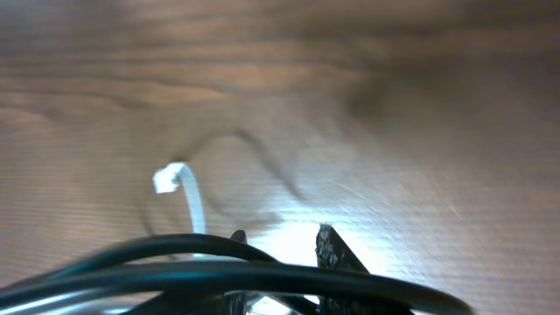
the surface at (139, 38) or the surface at (436, 149) nearer to camera Answer: the surface at (436, 149)
From this vantage point, how far off is the surface at (386, 93)? Answer: approximately 0.169 meters
Please tell me whether the surface at (34, 158) or the surface at (437, 240) is farther from the camera. Answer: the surface at (34, 158)
Check: the surface at (478, 232) nearer than 0.23 meters to camera? Write 1 for yes and 0 for no. Answer: 1
Measure the surface at (478, 232) to the surface at (34, 158), straight line. Answer: approximately 0.358 meters
I want to know how far the surface at (27, 164) is from the camera. Answer: approximately 0.265 meters
